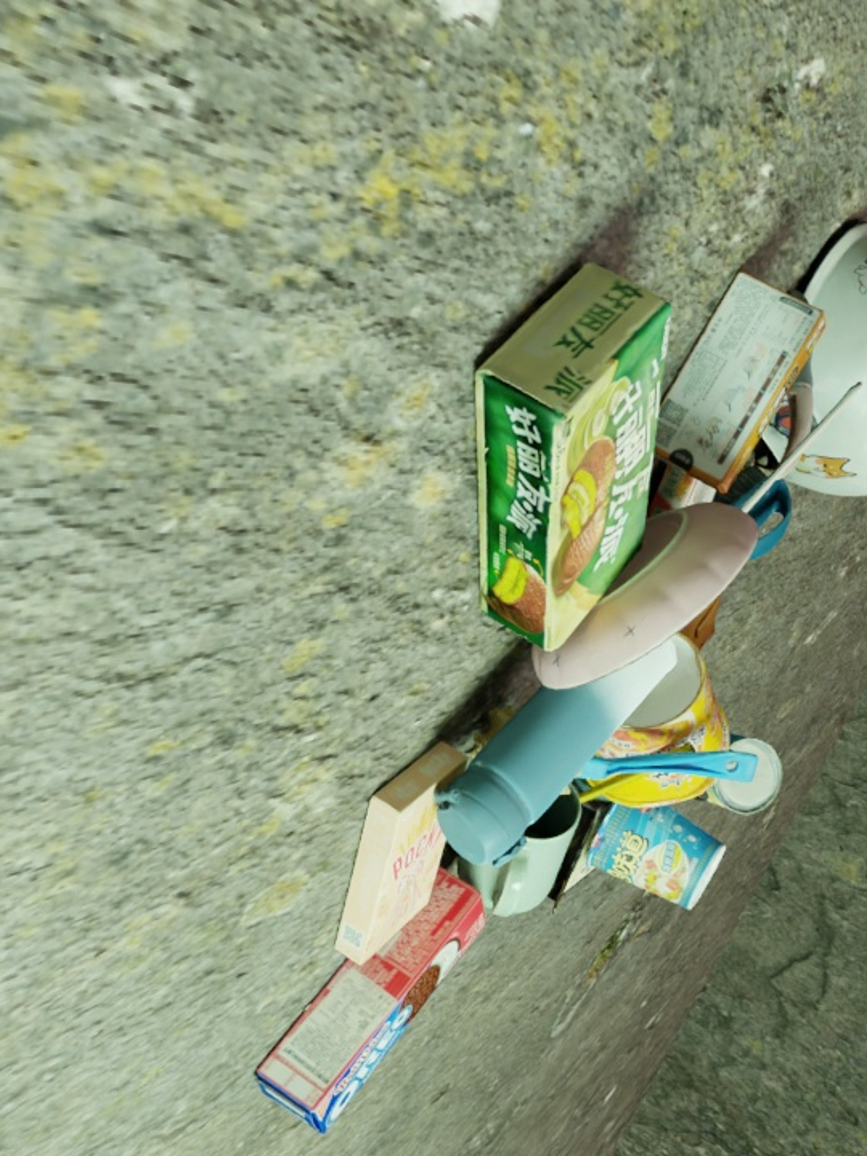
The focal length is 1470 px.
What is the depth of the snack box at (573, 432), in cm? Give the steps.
Opposite edges: (587, 263), (543, 649)
Physical size ≈ 24.1 cm
Apparent size = √((587 - 543)² + (649 - 263)²) = 388 px
Distance = focal length · physical size / apparent size = 1470 · 24.1 / 388 = 91.3 cm
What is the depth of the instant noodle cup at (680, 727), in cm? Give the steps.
Opposite edges: (697, 648), (587, 801)
Physical size ≈ 16.3 cm
Apparent size = √((697 - 587)² + (801 - 648)²) = 188 px
Distance = focal length · physical size / apparent size = 1470 · 16.3 / 188 = 127.5 cm
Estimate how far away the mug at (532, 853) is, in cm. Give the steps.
Opposite edges: (460, 877), (578, 798)
Physical size ≈ 11.4 cm
Apparent size = √((578 - 460)² + (877 - 798)²) = 142 px
Distance = focal length · physical size / apparent size = 1470 · 11.4 / 142 = 118.0 cm
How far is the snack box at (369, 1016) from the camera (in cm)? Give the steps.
Opposite edges: (462, 880), (283, 1107)
Physical size ≈ 22.0 cm
Apparent size = √((462 - 283)² + (1107 - 880)²) = 289 px
Distance = focal length · physical size / apparent size = 1470 · 22.0 / 289 = 111.9 cm
